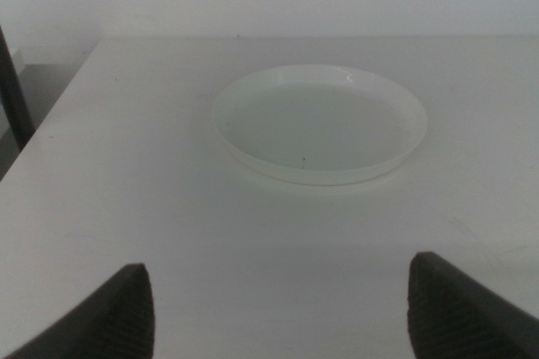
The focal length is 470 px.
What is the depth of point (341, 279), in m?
0.280
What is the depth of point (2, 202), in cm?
33.9
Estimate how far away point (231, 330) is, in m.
0.252
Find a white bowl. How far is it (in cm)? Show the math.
Location: (322, 124)
Opposite edges: (214, 124), (426, 124)
Apparent span = 426 - 214 = 212 px
Actual span ≈ 17.8 cm
Distance = focal length × actual span / apparent span = 470 × 17.8 / 212 = 39.5 cm
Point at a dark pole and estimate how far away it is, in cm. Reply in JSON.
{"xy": [10, 104], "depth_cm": 40.2}
